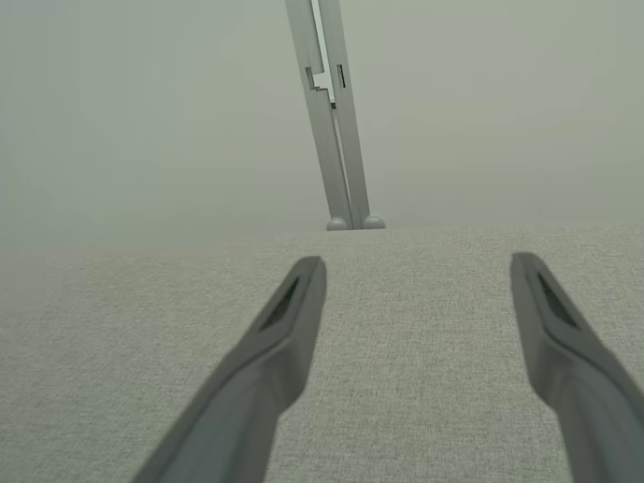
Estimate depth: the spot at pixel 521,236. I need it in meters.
Maybe 0.407 m.
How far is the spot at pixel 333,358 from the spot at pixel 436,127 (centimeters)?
Best guess: 51.3 cm.
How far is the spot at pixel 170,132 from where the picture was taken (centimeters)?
That's 83.1 cm.
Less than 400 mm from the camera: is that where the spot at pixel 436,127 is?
No.
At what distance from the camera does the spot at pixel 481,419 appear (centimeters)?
Around 23.6 cm.
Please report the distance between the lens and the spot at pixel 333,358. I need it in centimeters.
30.2 cm from the camera.
